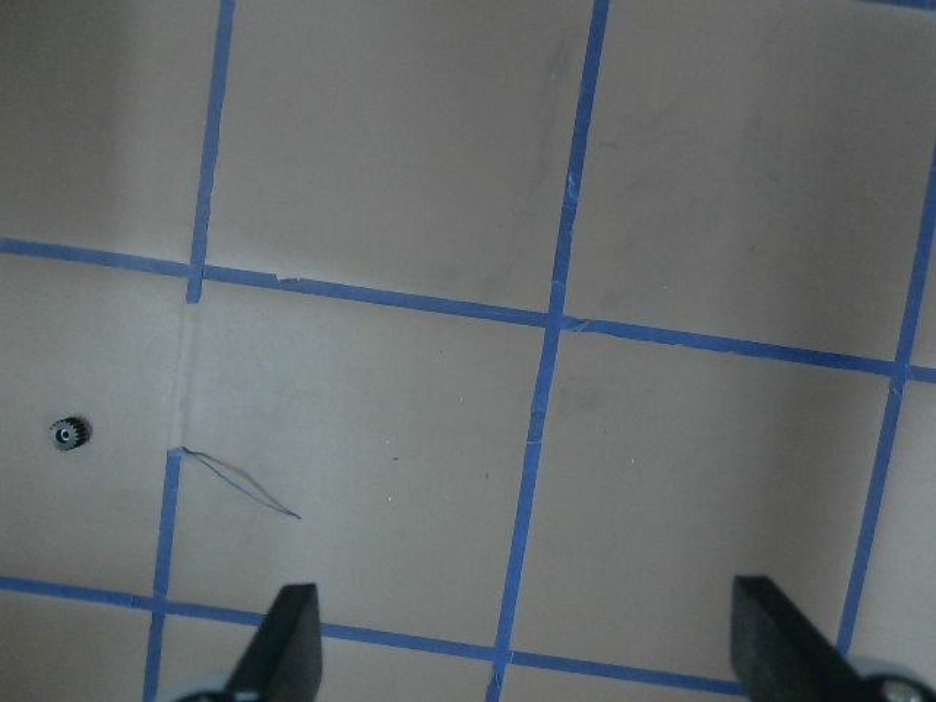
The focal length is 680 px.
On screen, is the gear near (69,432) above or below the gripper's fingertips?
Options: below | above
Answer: above
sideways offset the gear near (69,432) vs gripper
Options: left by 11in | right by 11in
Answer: left by 11in
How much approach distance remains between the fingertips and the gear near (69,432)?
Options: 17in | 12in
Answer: 12in
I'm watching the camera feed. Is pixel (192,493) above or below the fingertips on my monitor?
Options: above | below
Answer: above
